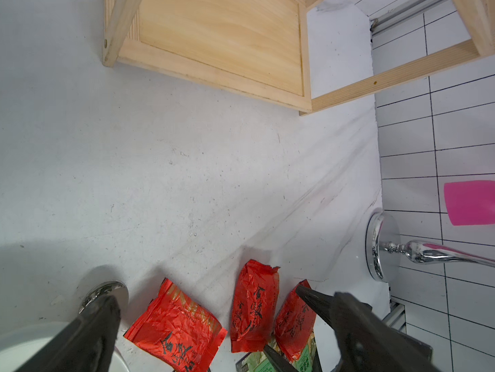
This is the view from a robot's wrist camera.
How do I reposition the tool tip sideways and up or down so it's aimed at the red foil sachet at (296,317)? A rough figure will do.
Right 4 inches, down 9 inches.
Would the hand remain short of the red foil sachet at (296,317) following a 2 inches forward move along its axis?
Yes.
